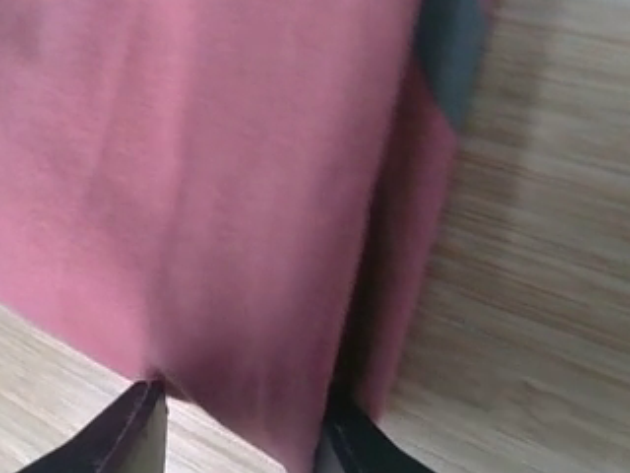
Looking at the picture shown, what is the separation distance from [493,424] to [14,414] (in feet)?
0.505

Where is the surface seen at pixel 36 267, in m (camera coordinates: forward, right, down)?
(0.157, -0.058, 0.006)

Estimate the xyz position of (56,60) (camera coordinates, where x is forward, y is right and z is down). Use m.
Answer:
(0.147, -0.050, -0.034)

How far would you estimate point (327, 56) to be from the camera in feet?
0.403

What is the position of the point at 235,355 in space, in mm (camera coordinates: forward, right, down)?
(142, -15, 22)

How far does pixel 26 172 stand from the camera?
0.503 ft

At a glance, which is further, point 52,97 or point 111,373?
point 111,373

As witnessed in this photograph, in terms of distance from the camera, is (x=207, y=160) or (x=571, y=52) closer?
(x=571, y=52)

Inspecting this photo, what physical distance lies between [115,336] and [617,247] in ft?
0.312

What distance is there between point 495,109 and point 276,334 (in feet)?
0.171

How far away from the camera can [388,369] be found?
0.465ft

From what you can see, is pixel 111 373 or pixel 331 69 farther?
pixel 111 373

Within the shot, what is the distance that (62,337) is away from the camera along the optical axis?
0.168m

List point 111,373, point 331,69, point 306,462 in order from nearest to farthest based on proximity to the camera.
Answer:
point 331,69
point 306,462
point 111,373

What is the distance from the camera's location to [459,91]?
0.403 feet

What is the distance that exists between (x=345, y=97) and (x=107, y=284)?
0.204ft

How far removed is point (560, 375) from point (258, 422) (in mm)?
55

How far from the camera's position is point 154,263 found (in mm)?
146

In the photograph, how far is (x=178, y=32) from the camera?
0.443ft

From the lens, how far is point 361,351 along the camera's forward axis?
0.462 feet

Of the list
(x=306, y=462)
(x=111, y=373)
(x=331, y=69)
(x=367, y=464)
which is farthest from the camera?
(x=111, y=373)

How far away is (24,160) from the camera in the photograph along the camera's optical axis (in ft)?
0.502

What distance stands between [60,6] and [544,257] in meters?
0.098
